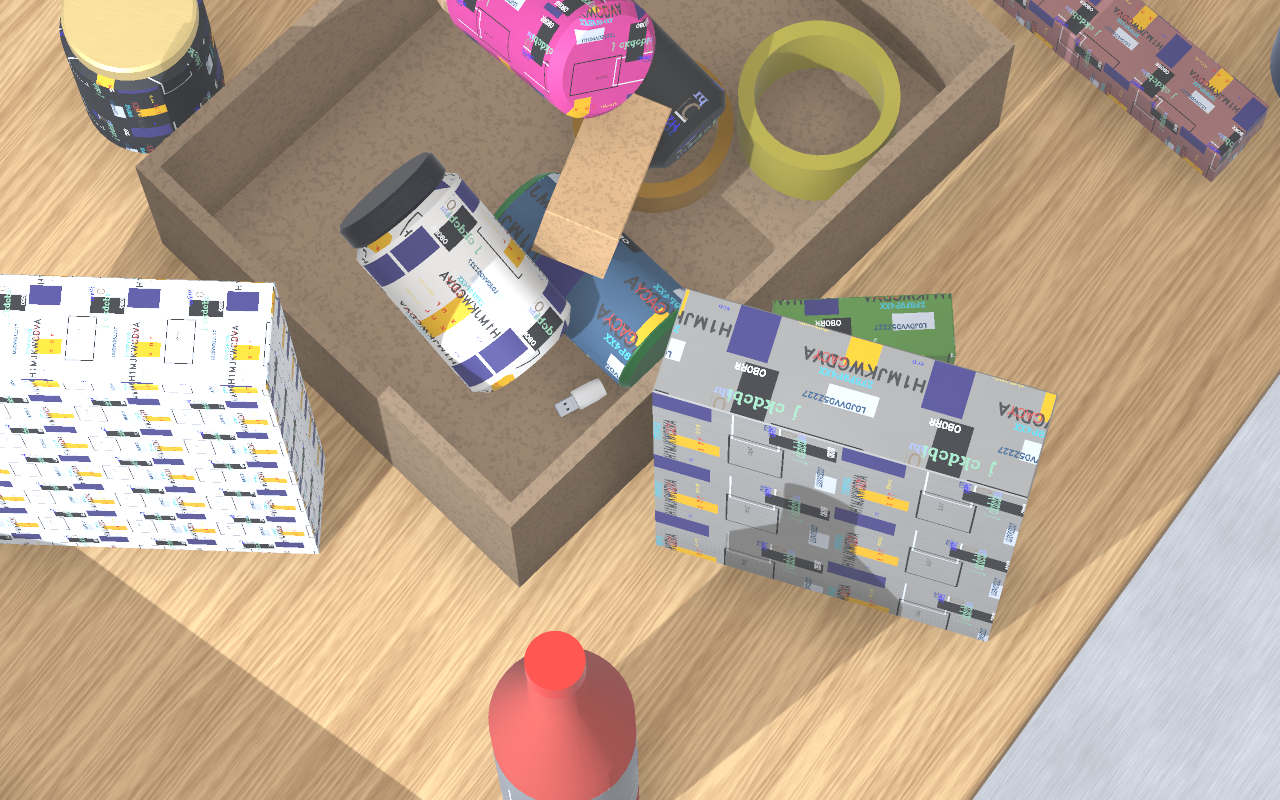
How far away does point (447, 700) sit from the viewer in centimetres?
218.9

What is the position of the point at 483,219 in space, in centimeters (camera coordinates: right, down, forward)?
(-8.7, -10.1, 215.3)

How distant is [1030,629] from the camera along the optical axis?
2198 millimetres

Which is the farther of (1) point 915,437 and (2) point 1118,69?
(2) point 1118,69

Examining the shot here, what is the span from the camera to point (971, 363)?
225.0cm

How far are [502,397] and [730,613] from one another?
184 millimetres

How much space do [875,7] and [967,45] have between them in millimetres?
88

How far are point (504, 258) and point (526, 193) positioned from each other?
2.89 inches

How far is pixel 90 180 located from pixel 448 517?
0.990ft

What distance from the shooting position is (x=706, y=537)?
2171mm

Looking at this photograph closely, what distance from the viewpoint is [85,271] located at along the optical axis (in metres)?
2.274

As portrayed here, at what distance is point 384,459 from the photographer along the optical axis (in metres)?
2.235

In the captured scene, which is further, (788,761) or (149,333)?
(788,761)

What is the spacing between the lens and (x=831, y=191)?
2.268 metres

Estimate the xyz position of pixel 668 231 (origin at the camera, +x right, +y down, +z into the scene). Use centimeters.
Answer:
(1.7, -9.9, 227.5)

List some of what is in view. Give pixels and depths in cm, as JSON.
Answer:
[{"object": "plug", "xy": [581, 397], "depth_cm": 223.0}, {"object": "box", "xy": [600, 185], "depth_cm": 214.9}]

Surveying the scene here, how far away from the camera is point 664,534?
7.188 ft

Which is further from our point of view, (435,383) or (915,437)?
(435,383)
